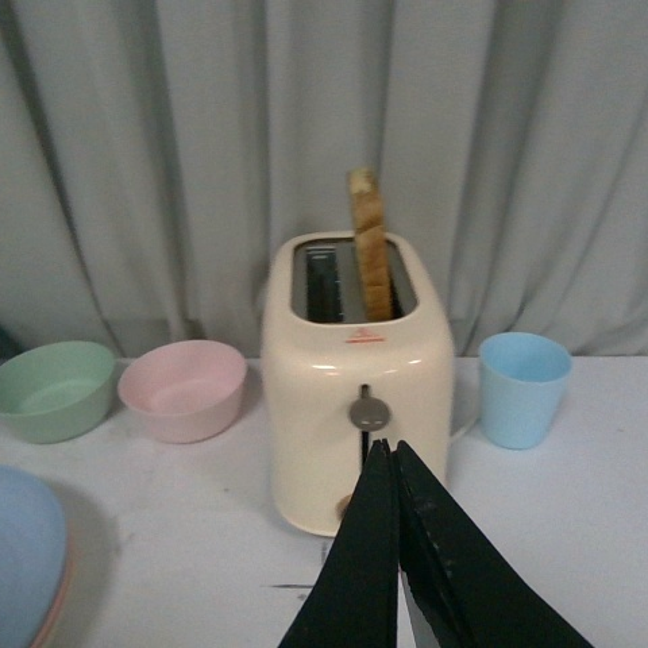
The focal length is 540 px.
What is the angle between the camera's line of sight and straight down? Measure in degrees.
59°.

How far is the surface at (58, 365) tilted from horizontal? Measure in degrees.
68°.

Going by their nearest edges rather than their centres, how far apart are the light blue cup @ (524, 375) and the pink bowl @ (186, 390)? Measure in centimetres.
21 cm.

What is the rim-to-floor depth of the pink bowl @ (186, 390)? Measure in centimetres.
4 cm.

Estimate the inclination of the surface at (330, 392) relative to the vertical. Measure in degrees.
14°.

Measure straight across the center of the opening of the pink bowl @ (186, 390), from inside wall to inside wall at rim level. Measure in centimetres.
11 cm.

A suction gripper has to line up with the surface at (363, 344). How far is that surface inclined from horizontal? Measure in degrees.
2°.

